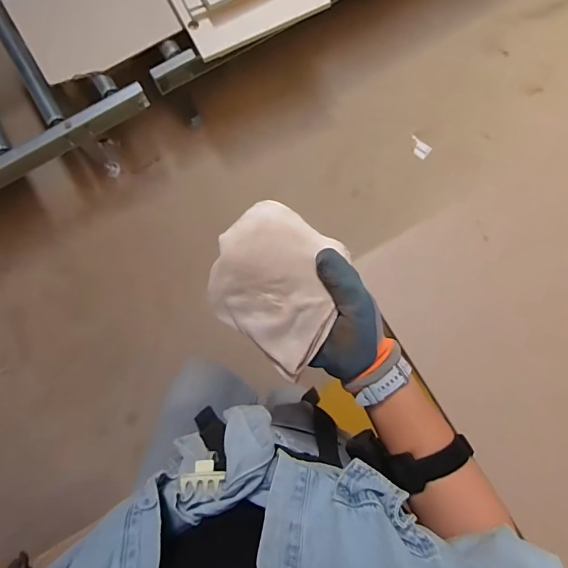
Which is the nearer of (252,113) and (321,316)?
(321,316)

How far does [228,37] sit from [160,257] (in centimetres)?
82.8

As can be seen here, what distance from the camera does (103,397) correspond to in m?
1.60

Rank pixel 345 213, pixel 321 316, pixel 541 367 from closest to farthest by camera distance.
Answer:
pixel 321 316 < pixel 541 367 < pixel 345 213

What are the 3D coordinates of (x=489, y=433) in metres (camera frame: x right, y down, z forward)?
(0.311, 0.225, 0.624)

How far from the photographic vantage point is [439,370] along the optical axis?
0.68 metres

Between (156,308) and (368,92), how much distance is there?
1.26 meters

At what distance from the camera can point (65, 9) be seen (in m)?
1.52

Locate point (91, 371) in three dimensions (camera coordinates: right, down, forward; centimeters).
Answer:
(-74.4, 33.8, 159.7)

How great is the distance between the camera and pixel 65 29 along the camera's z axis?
1.56 metres

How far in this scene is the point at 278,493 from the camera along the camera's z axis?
27.3 centimetres

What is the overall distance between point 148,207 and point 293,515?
5.044 feet

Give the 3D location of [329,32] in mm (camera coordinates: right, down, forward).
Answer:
(198, -1094, 1797)

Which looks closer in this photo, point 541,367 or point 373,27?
point 541,367

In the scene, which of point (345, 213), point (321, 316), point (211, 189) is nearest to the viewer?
point (321, 316)

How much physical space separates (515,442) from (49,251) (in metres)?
1.57

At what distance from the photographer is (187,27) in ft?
4.23

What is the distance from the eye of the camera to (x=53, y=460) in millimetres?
1509

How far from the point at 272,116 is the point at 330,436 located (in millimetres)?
1476

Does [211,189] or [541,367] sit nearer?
[541,367]

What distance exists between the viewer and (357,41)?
1.80 meters

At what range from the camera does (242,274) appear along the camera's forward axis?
1.338ft

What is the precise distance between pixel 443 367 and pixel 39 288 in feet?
4.69
